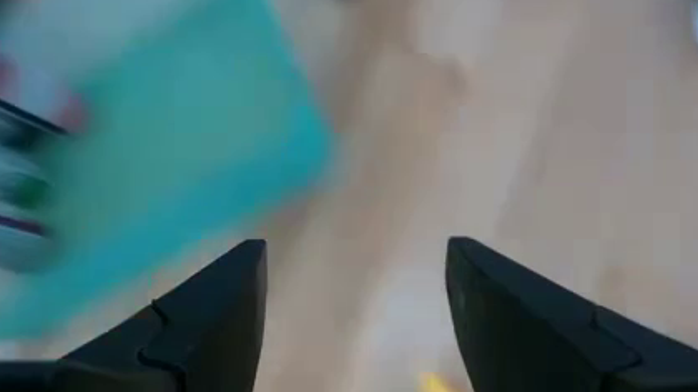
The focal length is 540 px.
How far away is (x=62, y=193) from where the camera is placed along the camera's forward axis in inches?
13.83

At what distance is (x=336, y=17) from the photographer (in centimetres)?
31.1

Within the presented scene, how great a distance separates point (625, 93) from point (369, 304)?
0.150m

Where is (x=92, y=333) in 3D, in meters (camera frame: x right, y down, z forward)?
(-0.153, 0.082, 0.313)

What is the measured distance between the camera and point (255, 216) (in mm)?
295

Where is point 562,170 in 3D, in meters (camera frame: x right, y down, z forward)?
(0.095, -0.012, 0.247)

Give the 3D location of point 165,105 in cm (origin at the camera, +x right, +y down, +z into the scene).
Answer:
(-12.0, -5.9, 34.0)

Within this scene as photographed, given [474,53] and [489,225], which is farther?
[474,53]

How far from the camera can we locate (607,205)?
0.777 ft

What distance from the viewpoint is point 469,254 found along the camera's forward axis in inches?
3.81

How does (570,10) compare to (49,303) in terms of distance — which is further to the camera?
(49,303)

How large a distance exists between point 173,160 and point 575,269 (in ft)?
0.750

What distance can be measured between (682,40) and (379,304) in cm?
17.9

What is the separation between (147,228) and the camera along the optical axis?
0.835ft

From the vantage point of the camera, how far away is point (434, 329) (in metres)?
0.247

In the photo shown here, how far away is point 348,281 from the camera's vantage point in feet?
0.877

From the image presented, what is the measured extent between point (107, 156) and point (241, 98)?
0.343ft

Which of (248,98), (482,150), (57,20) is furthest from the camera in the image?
(57,20)

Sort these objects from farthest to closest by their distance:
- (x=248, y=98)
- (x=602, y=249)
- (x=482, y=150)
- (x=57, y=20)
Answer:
(x=57, y=20) → (x=248, y=98) → (x=482, y=150) → (x=602, y=249)

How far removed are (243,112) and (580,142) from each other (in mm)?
182

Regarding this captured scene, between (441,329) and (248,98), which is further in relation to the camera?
(248,98)

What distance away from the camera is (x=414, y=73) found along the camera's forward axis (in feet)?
0.933

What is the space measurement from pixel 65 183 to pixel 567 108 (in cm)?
31.1
